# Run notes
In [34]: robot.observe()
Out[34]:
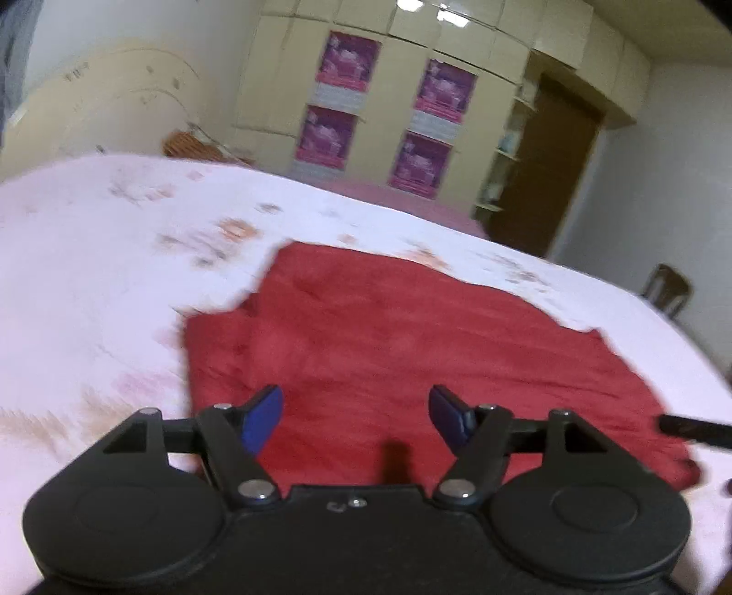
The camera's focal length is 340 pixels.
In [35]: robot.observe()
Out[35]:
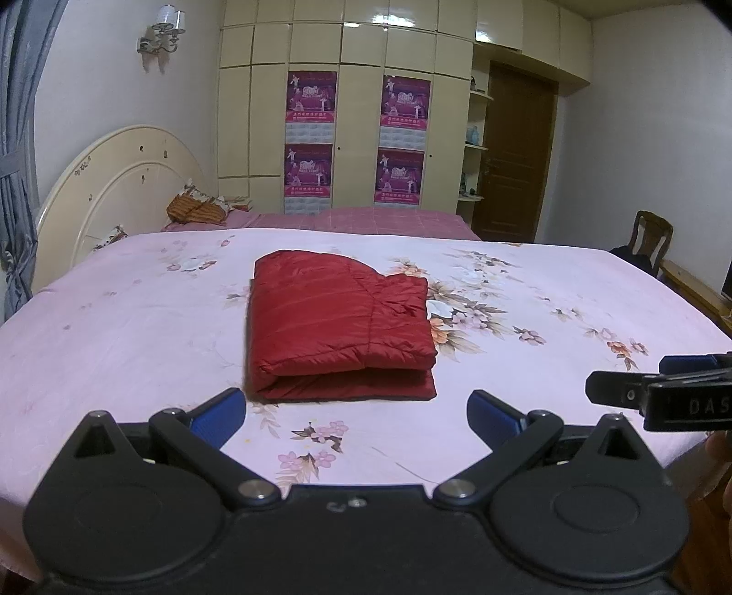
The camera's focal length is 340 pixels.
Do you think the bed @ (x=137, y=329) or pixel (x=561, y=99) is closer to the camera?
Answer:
the bed @ (x=137, y=329)
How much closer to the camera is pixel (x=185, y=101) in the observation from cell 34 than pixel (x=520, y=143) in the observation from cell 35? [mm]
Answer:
1432 mm
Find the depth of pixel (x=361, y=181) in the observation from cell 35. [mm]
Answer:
2660 mm
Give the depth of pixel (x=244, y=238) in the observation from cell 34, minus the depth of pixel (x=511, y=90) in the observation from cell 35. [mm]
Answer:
-2176 mm
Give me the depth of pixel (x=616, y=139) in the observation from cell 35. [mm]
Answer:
1937 mm
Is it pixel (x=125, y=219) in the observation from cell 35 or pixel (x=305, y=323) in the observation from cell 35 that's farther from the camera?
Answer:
pixel (x=125, y=219) in the observation from cell 35
